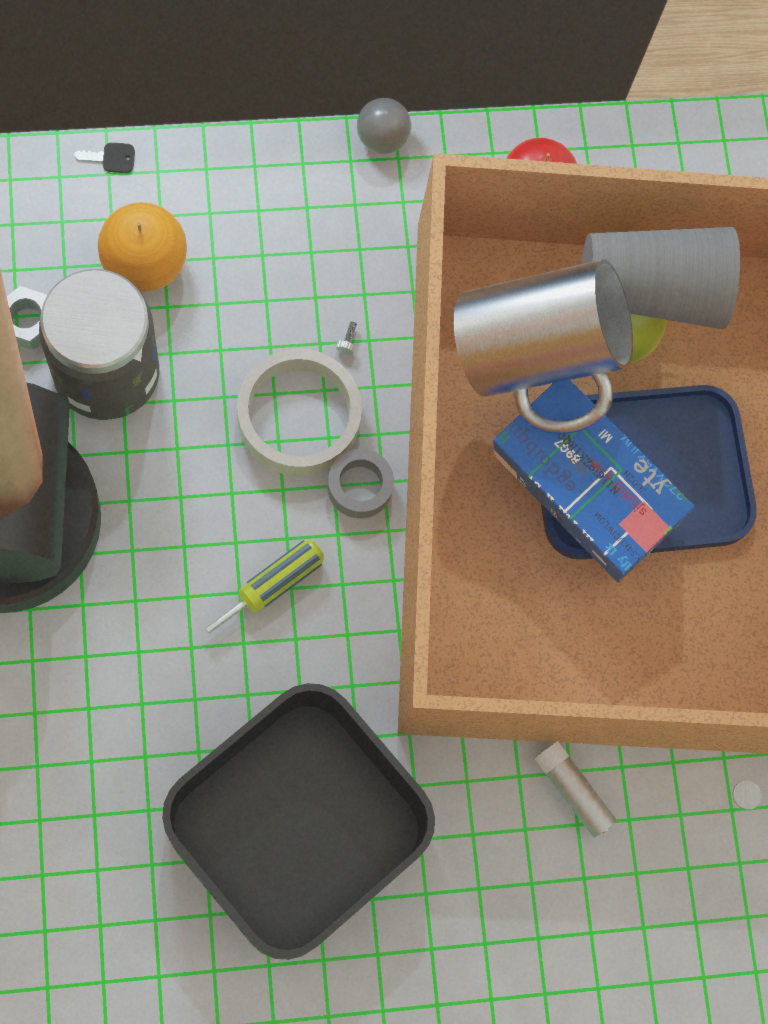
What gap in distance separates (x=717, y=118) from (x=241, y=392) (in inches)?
17.94

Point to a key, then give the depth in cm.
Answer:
(111,157), 134.4 cm

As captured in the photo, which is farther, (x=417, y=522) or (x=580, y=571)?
(x=580, y=571)

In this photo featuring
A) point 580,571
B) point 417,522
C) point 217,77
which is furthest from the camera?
point 217,77

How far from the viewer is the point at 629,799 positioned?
48.97 inches

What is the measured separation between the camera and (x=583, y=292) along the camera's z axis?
1.147 meters

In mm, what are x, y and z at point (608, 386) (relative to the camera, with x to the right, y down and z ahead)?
(154, -86, 1184)

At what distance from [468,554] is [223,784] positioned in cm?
24.6

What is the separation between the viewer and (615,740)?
1230 mm

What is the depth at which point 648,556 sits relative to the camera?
1.291 m

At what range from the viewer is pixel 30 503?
1.129 metres

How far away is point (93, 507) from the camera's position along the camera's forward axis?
123.7cm

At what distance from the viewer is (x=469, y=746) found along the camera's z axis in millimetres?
1245

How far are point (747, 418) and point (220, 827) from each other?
504 mm

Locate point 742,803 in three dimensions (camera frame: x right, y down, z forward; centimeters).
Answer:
(25.9, 21.0, 124.7)

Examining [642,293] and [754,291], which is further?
[754,291]

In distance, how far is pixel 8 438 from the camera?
39.11 inches

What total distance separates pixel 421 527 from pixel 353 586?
0.127 meters
